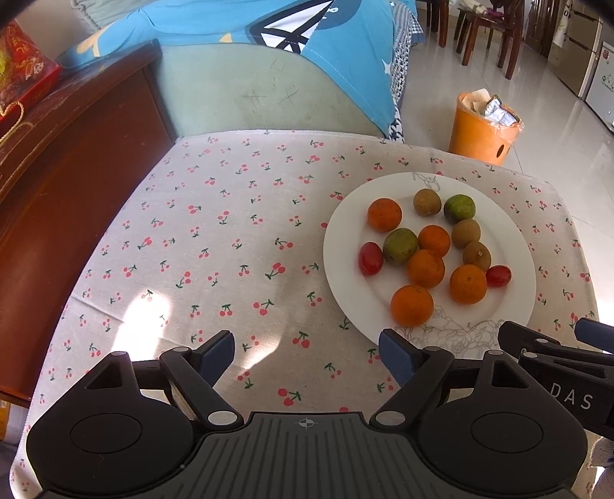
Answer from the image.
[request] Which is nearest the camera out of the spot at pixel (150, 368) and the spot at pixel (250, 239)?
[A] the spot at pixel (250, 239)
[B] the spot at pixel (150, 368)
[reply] [B]
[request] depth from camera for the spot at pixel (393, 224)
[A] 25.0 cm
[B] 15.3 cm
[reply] [A]
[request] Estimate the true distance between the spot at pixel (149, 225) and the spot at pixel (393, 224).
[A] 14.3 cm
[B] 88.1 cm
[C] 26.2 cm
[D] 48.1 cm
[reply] [C]
